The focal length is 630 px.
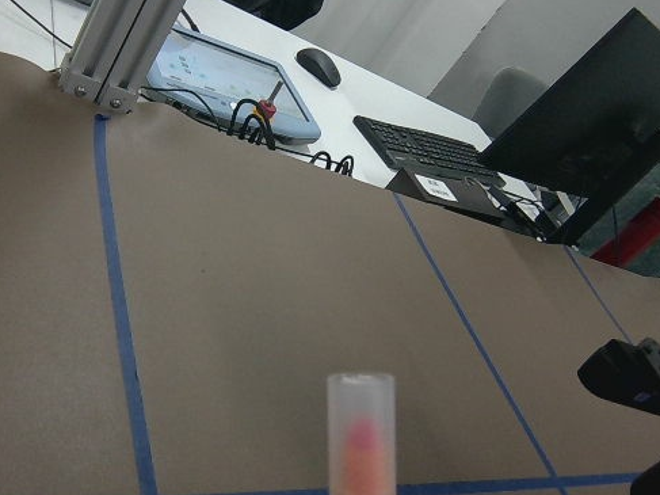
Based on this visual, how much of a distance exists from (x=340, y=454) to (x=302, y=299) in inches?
15.52

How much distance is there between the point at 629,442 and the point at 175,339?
21.63 inches

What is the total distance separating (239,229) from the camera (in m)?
0.57

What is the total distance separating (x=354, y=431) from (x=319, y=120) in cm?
101.9

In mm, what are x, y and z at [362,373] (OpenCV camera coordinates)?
(27, 105, 529)

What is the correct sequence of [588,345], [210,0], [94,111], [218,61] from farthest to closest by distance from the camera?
[210,0] → [218,61] → [588,345] → [94,111]

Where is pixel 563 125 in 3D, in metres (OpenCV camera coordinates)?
(0.383, -0.201, 1.035)

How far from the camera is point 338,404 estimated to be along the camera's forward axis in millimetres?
162

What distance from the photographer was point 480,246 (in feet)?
2.86

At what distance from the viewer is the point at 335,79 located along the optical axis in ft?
4.26

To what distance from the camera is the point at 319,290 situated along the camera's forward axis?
0.57 metres

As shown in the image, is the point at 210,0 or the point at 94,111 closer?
the point at 94,111

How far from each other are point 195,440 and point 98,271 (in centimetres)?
13.6

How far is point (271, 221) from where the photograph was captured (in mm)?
608

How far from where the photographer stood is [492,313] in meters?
0.75

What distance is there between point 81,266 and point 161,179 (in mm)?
143

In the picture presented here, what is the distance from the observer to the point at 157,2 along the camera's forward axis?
0.52m

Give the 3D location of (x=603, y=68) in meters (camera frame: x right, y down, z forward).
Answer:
(0.418, -0.273, 0.959)

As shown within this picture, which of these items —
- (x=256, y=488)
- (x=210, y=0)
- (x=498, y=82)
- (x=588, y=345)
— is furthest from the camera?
(x=498, y=82)

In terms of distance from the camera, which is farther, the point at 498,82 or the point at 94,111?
the point at 498,82

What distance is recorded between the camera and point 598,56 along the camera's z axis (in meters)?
0.93

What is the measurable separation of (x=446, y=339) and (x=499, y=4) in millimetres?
1930

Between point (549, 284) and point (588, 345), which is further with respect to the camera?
point (549, 284)
